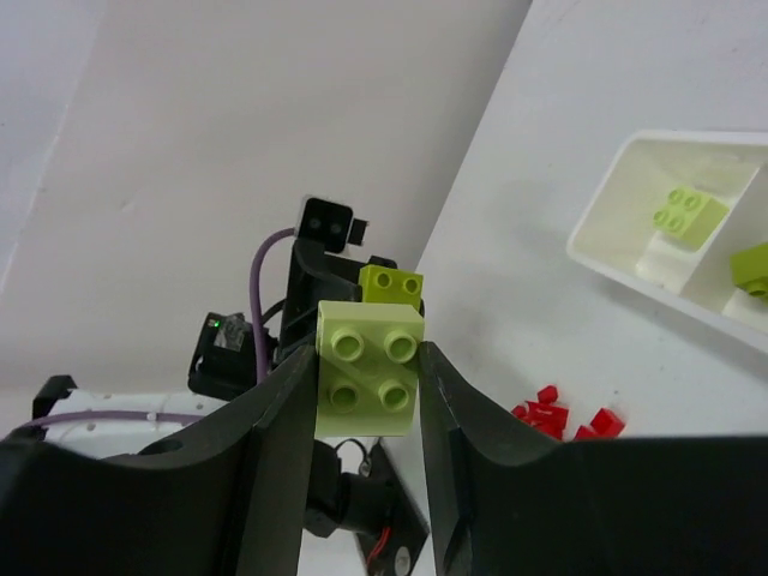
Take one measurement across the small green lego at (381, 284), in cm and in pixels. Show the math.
Actual size ≈ 3.2 cm
Opposite edges: (359, 281), (420, 291)
Apparent size = √((420 - 359)² + (291 - 281)²) = 62 px
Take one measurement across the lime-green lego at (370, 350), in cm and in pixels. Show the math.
Actual size ≈ 4.1 cm
Opposite edges: (369, 434), (371, 303)
Apparent size = √((371 - 369)² + (434 - 303)²) = 131 px
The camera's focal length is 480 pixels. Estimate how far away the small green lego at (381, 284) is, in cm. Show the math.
Distance = focal length · actual size / apparent size = 480 · 3.2 / 62 = 24.8 cm
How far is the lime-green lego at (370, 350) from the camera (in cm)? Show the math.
Distance = focal length · actual size / apparent size = 480 · 4.1 / 131 = 15.0 cm
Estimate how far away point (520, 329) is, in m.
0.463
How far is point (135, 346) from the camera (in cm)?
73.5
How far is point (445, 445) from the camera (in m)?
0.083
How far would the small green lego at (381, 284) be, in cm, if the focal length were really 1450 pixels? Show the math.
Distance = focal length · actual size / apparent size = 1450 · 3.2 / 62 = 74.8 cm
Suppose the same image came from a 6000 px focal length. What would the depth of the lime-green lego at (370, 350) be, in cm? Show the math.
Distance = focal length · actual size / apparent size = 6000 · 4.1 / 131 = 187.8 cm
